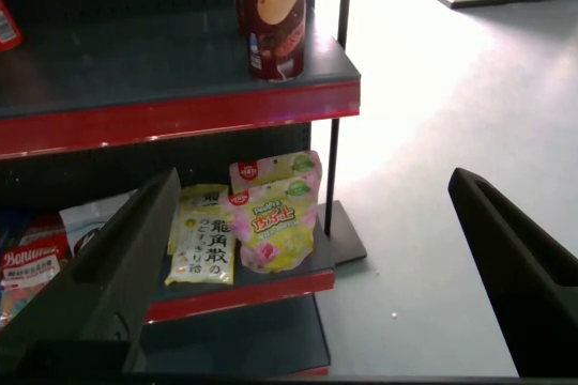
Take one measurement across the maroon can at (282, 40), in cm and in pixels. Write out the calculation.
Physical span ≈ 6.2 cm
Edge pixels: (247, 40), (304, 40)
Span in pixels = 304 - 247 = 57 px
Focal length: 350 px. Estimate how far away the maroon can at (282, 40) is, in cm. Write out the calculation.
Distance from the camera = focal length * physical span / span in pixels = 350 * 6.2 / 57 = 38.1 cm
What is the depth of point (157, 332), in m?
1.05
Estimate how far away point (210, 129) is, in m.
0.40
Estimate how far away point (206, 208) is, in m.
0.81
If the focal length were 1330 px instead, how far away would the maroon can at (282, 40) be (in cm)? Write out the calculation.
Distance from the camera = focal length * physical span / span in pixels = 1330 * 6.2 / 57 = 144.7 cm
